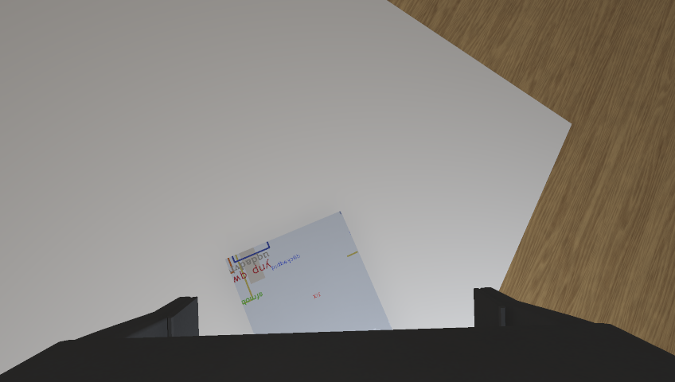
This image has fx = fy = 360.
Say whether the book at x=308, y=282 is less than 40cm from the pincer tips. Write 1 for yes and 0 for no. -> 1
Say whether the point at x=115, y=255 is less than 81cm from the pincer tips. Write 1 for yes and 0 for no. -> 1
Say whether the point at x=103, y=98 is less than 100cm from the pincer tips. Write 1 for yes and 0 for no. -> 1
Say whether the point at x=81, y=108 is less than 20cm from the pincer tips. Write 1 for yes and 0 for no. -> 0
